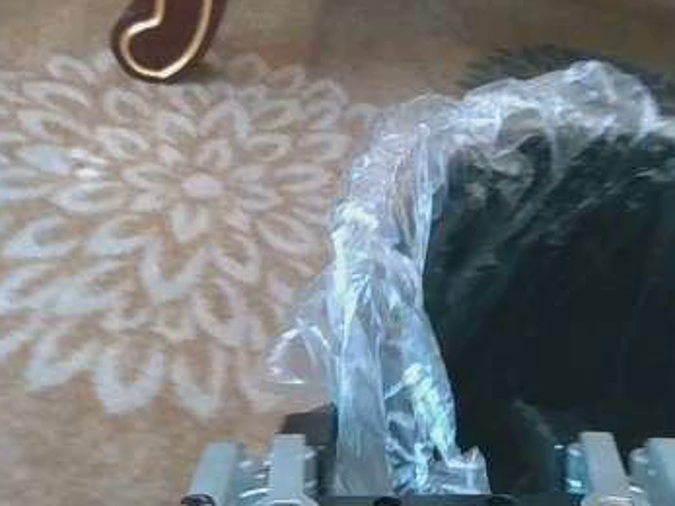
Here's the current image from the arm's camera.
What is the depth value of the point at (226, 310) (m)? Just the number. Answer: 0.538
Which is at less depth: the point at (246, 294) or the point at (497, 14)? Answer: point at (246, 294)
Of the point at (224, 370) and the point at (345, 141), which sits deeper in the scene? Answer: point at (345, 141)
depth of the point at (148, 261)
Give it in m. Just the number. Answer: 0.557
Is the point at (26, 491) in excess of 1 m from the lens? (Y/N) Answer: N.
